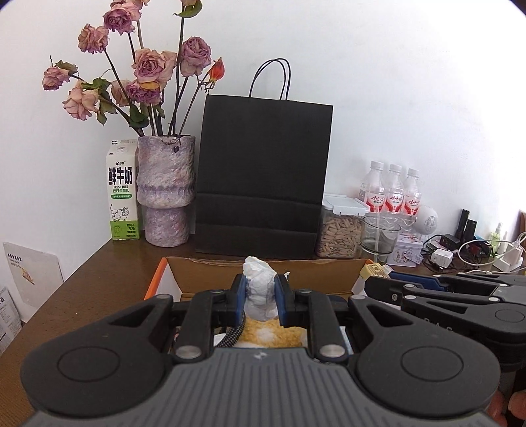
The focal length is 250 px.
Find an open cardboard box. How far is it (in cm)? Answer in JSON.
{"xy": [219, 275], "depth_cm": 35.8}
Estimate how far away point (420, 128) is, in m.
0.55
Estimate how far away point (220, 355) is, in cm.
5.7
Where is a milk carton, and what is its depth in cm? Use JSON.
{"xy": [122, 194], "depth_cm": 48.8}
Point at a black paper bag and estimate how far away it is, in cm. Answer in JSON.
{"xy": [263, 177], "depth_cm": 47.6}
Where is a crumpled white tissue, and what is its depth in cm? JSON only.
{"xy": [260, 289], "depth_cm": 13.7}
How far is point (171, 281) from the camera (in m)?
0.33
